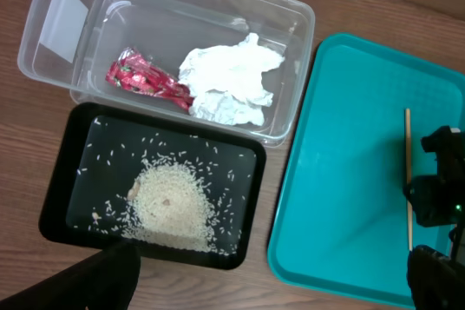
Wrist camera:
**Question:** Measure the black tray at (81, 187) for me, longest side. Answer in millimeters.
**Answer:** Best guess, 277 mm.

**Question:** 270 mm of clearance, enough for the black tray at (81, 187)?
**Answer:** yep

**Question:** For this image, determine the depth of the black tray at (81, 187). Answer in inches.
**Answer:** Roughly 15.8 in.

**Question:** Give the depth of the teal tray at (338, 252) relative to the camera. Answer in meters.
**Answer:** Approximately 0.457 m.

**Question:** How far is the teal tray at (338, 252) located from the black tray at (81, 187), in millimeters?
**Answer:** The distance is about 400 mm.

